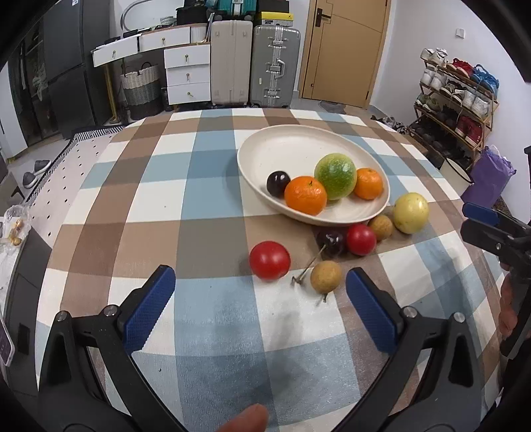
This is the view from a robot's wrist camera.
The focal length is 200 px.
Which way would a fan aimed from the large yellow fruit at <412, 209> at the dark cherry at <277, 180> push the air, right or left as seen by the camera?
A) right
B) left

B

If a spotlight crossed the photo starting at the left edge, would it light the large yellow fruit at <412, 209> after or before lighting the centre?
A) after
B) before

A

